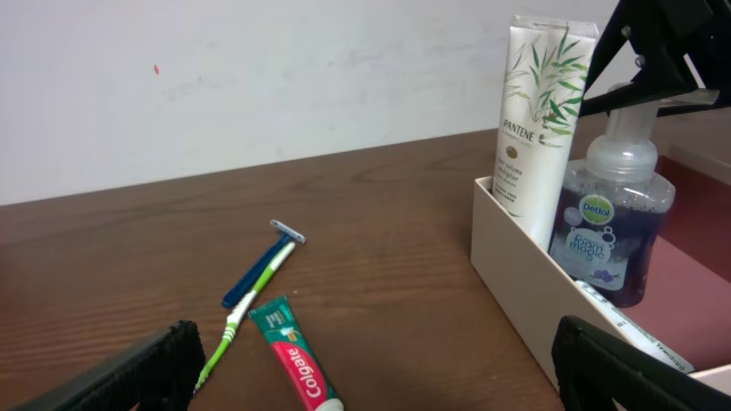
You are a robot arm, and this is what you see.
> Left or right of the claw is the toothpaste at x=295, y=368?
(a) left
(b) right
a
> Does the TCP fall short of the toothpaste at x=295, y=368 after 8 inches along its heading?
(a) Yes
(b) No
b
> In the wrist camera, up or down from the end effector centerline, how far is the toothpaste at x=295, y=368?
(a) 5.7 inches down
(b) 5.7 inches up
a
